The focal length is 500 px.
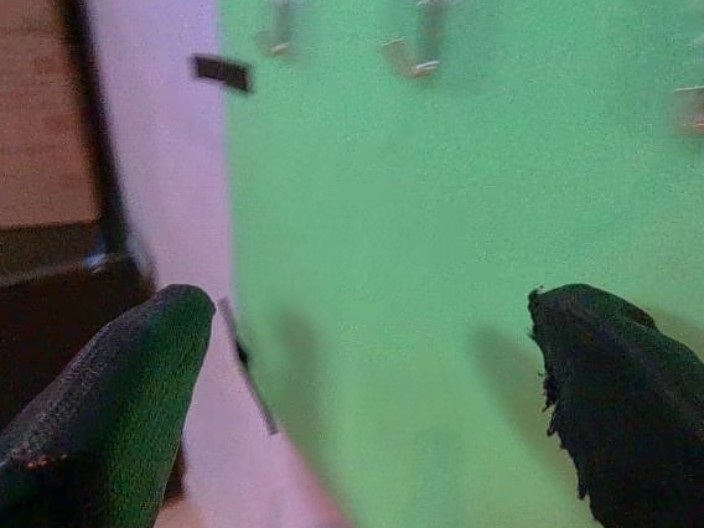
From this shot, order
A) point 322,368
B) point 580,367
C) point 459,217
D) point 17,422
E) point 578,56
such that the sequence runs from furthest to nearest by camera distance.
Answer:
point 322,368
point 459,217
point 578,56
point 580,367
point 17,422

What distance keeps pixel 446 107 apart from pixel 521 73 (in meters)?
0.027

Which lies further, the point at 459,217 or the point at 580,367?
the point at 459,217

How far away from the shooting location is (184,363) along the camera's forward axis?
0.276 feet

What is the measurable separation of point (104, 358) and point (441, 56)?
0.122 meters

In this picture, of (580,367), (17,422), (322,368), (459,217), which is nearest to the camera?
(17,422)

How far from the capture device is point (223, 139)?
314 mm

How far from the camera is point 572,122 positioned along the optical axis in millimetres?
118

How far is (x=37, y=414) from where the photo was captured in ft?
0.197

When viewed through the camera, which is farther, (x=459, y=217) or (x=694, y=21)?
(x=459, y=217)

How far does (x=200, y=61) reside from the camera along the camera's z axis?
0.313m

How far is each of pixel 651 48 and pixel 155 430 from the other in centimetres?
11.3

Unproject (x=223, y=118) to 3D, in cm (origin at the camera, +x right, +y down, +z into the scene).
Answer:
(-7.9, -8.9, 30.5)

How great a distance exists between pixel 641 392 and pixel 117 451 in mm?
70

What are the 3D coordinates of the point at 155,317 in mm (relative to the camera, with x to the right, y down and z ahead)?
(-32, 9, 80)

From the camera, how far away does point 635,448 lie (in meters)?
0.072

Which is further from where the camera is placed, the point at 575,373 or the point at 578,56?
the point at 578,56

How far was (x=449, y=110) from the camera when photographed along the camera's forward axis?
5.87 inches

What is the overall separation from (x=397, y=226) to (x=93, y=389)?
0.135 metres

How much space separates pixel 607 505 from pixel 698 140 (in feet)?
0.228

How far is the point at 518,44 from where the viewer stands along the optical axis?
0.409 ft

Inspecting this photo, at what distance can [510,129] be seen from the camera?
0.133m

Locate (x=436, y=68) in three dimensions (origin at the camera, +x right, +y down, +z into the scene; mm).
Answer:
(25, -58, 148)
